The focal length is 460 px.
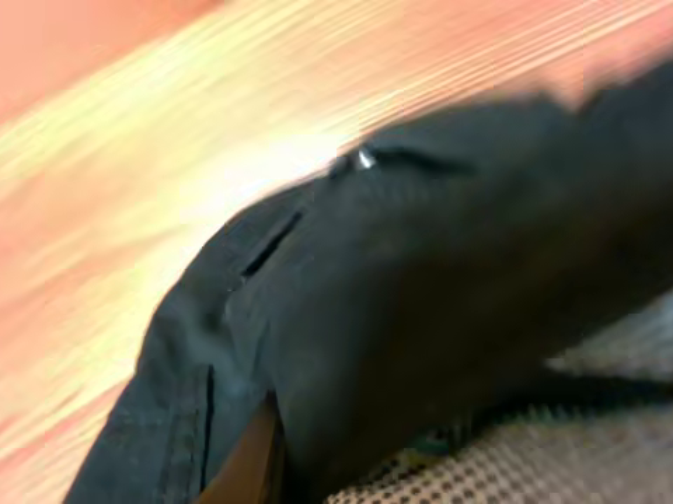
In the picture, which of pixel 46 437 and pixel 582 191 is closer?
pixel 582 191

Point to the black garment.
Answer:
(454,280)

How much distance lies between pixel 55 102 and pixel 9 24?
8.0cm

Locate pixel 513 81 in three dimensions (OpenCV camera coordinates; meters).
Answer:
(0.135, -0.130, 0.354)

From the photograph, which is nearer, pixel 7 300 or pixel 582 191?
pixel 582 191

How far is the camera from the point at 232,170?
367 millimetres

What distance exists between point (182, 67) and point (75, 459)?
340mm

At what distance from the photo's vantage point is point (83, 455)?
0.361 meters

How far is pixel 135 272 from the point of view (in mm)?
368

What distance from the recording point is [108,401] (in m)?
0.362

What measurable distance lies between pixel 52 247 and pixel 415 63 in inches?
13.36

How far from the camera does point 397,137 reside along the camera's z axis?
13.81 inches

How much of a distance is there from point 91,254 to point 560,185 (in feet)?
1.170

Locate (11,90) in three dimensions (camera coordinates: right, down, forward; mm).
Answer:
(-287, -143, 381)

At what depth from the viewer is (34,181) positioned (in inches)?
15.02

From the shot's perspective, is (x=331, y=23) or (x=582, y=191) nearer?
(x=582, y=191)

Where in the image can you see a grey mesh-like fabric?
[630, 451]

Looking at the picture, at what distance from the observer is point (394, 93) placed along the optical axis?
361mm

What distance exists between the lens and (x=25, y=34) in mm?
379
